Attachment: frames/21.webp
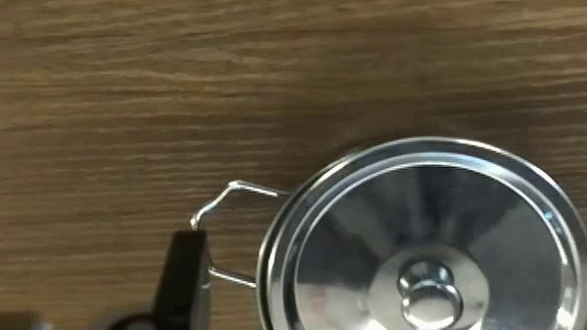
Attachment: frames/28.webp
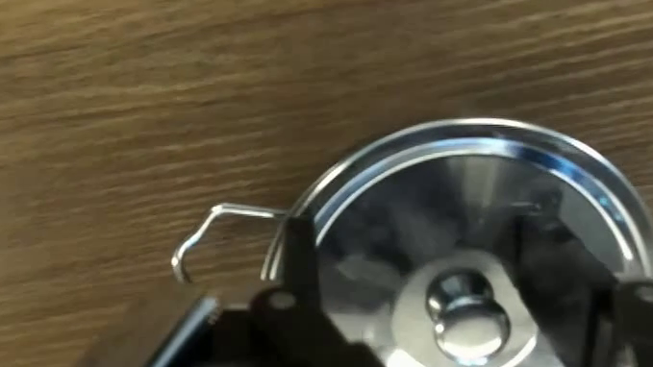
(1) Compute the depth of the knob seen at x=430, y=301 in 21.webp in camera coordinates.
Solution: 235 millimeters
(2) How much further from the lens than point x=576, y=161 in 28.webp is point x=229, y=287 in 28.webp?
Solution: 40 millimeters
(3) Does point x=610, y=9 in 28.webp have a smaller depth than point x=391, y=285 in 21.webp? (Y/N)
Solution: Y
